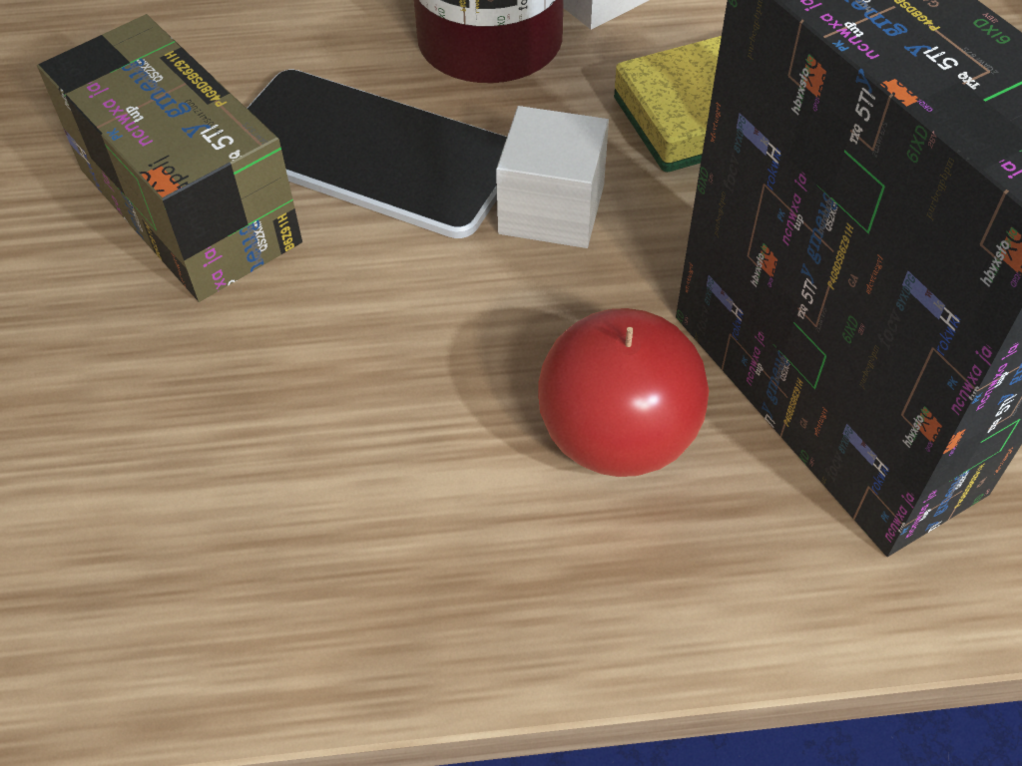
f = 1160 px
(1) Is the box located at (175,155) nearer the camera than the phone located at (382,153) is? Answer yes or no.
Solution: Yes.
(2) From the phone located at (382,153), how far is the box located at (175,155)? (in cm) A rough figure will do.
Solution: 13 cm.
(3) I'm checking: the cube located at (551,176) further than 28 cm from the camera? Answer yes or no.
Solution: Yes.
